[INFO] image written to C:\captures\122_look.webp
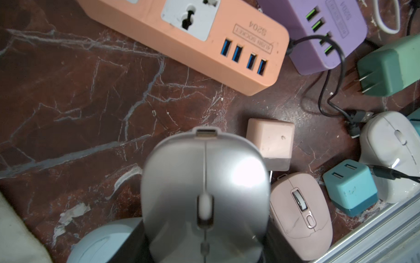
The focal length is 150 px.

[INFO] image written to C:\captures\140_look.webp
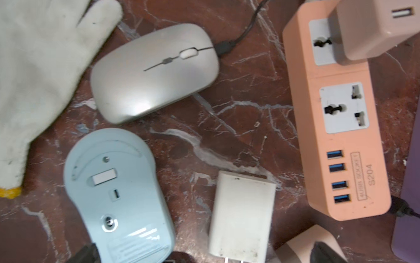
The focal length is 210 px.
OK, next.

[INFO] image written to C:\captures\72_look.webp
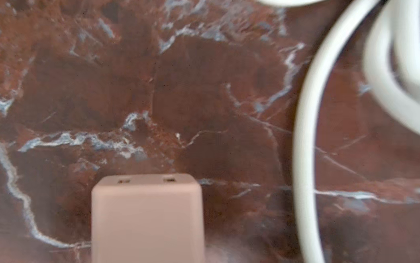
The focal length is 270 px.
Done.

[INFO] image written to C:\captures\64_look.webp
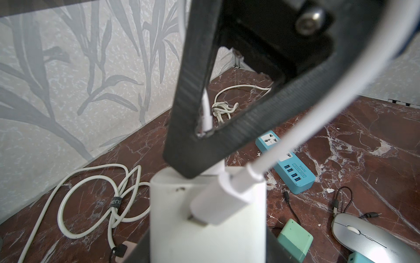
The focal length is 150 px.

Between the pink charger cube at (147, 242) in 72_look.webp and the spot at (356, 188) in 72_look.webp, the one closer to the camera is the pink charger cube at (147, 242) in 72_look.webp.
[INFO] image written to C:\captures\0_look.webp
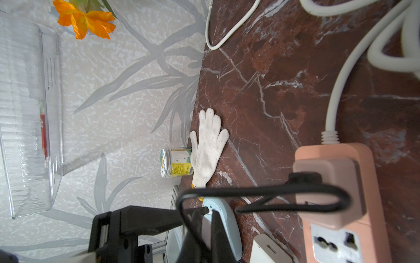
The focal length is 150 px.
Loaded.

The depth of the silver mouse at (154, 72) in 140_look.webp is 16.6 centimetres.
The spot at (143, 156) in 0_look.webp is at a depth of 49.9 centimetres.
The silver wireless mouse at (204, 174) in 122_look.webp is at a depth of 5.7 centimetres.
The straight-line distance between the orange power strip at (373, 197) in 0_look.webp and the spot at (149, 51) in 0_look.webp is 47.3 centimetres.
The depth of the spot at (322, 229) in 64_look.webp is 27.1 centimetres.
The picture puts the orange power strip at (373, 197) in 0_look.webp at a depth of 11.6 centimetres.
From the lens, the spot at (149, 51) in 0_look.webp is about 40.0 centimetres away.
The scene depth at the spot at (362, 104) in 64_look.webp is 47.9 centimetres.
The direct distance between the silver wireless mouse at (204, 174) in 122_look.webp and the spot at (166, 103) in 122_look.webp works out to 10.7 centimetres.
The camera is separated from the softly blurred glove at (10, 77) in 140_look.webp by 17.7 centimetres.
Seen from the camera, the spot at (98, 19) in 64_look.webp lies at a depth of 39.7 centimetres.
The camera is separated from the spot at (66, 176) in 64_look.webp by 42.7 centimetres.
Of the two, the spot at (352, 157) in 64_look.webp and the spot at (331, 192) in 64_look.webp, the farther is the spot at (352, 157) in 64_look.webp.
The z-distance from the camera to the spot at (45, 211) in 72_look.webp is 10.6 centimetres.
